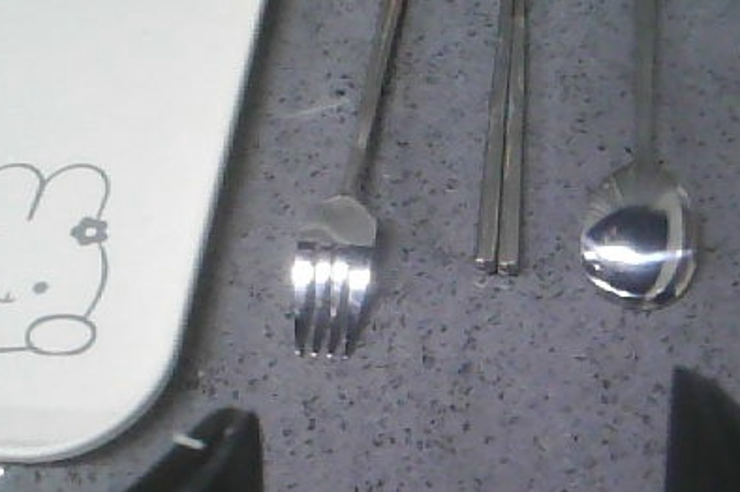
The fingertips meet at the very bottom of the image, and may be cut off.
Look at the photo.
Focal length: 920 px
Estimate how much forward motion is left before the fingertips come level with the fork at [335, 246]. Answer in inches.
It's 7 in.
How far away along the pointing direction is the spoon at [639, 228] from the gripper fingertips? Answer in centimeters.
I'd say 18 cm.
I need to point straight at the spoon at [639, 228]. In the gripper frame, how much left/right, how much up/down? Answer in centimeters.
The gripper should go 6 cm right and 4 cm down.
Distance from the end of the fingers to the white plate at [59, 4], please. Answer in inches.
Approximately 12 in.
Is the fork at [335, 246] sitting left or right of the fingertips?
Hmm, left.
